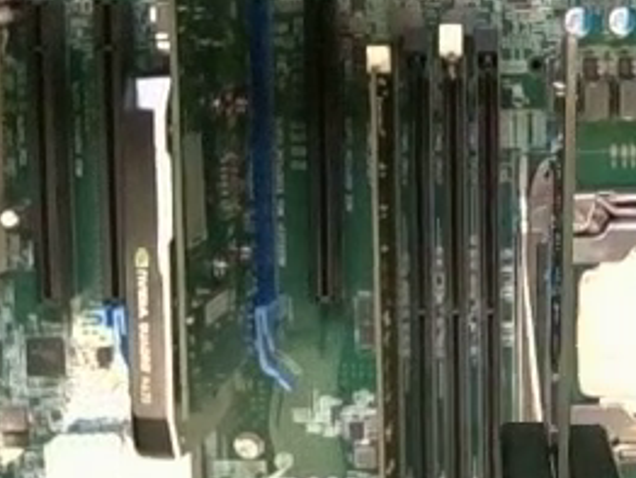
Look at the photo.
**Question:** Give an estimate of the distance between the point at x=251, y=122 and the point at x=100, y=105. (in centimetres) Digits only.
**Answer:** 4.3

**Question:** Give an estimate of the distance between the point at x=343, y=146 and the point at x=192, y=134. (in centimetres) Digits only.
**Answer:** 6.8

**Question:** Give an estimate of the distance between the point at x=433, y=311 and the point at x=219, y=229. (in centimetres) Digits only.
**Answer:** 7.4

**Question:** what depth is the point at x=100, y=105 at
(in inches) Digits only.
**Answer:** 11.4

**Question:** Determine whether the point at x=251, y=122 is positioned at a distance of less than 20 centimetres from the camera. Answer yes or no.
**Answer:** no

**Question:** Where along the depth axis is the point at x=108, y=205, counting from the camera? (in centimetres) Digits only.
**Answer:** 29.4

